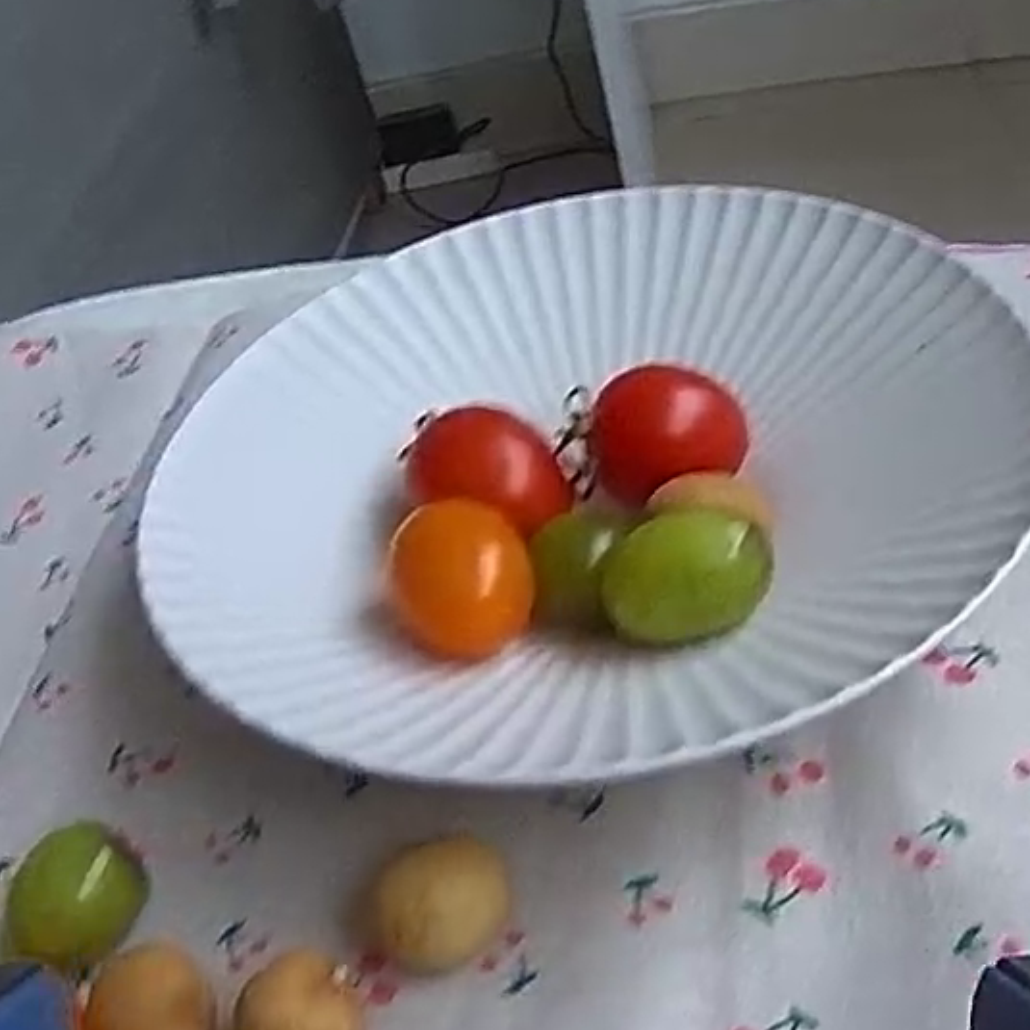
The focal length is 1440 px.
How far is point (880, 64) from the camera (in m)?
1.280
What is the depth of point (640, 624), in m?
0.294
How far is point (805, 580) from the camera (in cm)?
30.5
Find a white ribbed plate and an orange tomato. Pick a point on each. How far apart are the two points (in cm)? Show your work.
White ribbed plate: at (900, 405), depth: about 32.7 cm
Orange tomato: at (461, 570), depth: about 29.8 cm
Gap across the image: about 11.0 cm
Depth gap = 32.7 - 29.8 = 2.9 cm
Total distance = sqrt(gap across the image^2 + depth gap^2) = sqrt(11.0^2 + 2.9^2) = 11.4 cm
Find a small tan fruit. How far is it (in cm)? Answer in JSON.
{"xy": [301, 1021], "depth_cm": 25.1}
